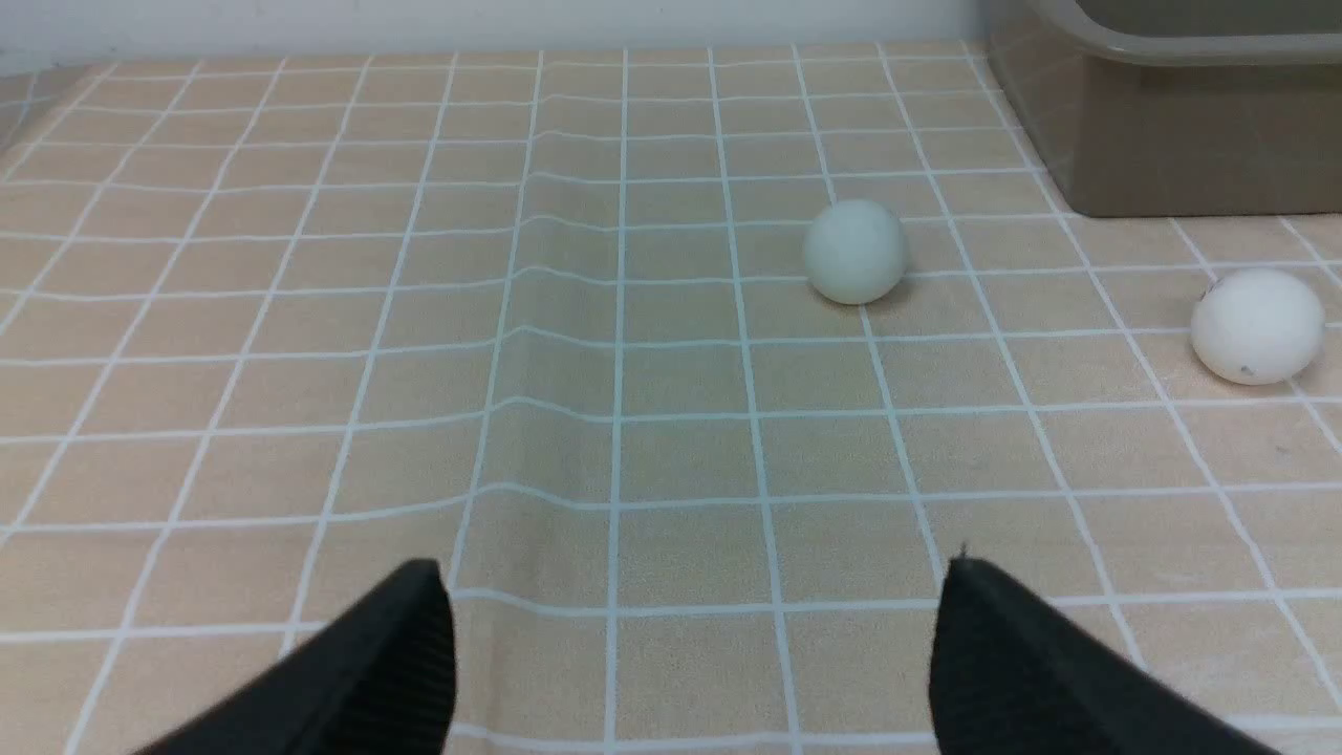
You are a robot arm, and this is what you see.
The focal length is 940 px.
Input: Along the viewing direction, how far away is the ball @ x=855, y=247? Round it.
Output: 14 inches
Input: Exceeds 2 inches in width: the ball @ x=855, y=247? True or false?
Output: False
